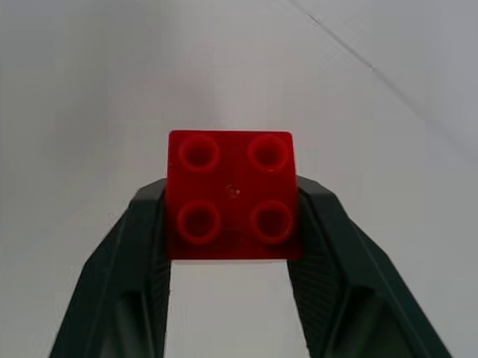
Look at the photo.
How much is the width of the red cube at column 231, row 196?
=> 31 millimetres
